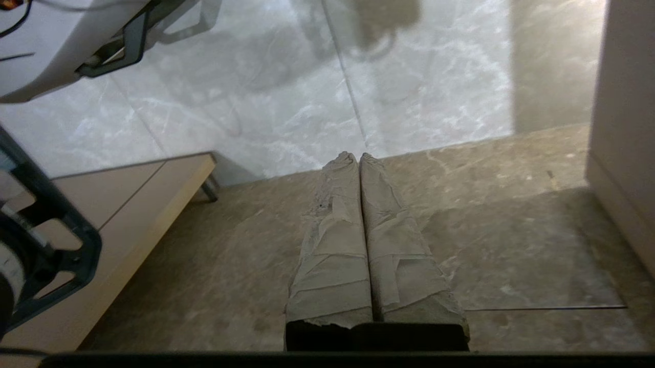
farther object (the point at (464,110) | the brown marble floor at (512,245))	the point at (464,110)
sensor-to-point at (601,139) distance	19.3 inches
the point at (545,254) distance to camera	20.0 inches
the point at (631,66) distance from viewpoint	15.3 inches
